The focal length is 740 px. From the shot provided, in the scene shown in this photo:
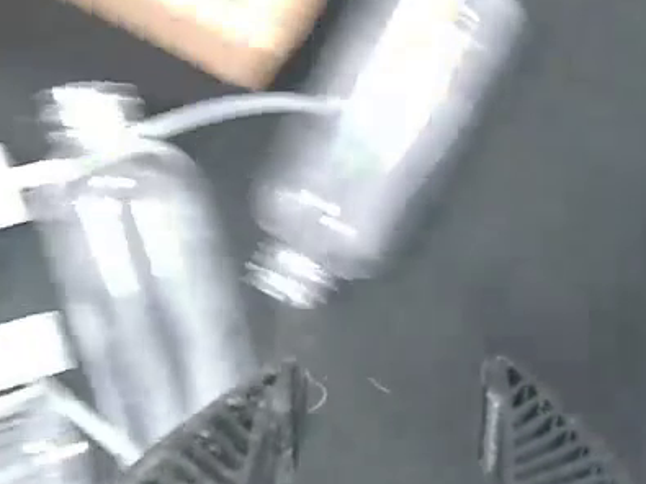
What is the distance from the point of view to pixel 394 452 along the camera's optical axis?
24.6 centimetres

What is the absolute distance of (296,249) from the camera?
0.235 meters

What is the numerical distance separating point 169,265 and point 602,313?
150 millimetres

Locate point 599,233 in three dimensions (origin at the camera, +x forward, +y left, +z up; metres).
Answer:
(0.257, -0.097, 0.003)

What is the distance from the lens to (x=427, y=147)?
23.7 cm

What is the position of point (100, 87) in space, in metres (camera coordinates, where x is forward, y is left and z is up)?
(0.227, 0.065, 0.045)

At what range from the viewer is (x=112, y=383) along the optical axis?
0.749 feet

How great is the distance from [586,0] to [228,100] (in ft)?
0.421

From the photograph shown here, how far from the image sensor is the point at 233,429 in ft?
0.363

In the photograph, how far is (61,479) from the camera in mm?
224

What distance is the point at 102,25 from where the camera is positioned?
22.7 cm

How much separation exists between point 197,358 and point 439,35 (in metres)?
0.123

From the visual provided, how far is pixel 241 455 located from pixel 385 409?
145 mm

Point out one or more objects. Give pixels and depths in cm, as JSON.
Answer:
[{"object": "uncapped bottle", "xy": [388, 105], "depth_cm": 22.3}]

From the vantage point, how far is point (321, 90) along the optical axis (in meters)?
0.234
